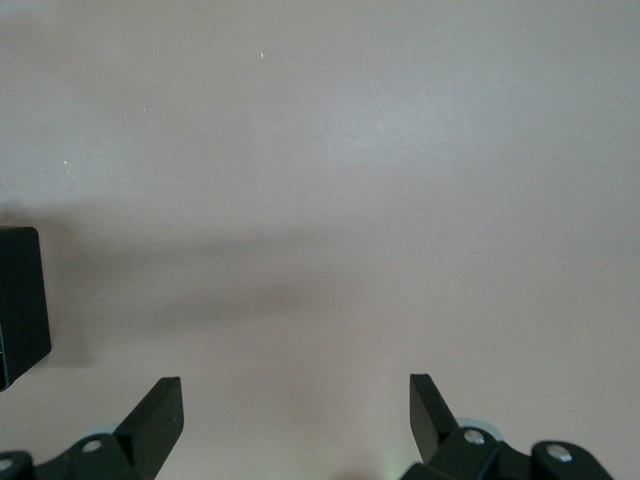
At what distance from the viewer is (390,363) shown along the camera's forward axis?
64.9 centimetres

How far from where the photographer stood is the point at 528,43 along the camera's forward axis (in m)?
0.551

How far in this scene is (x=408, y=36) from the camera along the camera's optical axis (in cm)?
55.6

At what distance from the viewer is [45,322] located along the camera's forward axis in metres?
0.641

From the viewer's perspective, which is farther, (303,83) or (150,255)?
(150,255)

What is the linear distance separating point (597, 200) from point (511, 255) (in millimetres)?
151

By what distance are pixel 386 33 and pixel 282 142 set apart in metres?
0.217

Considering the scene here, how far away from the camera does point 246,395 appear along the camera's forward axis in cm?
67.0

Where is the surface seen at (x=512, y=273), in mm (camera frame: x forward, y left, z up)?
(614, -303, -51)

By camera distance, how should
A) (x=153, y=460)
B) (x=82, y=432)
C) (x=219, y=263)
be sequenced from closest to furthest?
(x=153, y=460), (x=219, y=263), (x=82, y=432)

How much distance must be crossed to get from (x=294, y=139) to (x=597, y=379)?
0.636 metres

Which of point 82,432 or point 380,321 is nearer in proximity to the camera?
point 380,321

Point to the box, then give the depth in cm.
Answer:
[20,300], 57.8 cm

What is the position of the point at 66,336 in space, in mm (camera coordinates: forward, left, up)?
(661, 442, -164)

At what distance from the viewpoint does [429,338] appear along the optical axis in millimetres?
639

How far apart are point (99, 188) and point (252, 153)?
0.833 ft

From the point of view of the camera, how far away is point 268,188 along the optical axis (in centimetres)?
60.3

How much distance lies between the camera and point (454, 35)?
0.553m
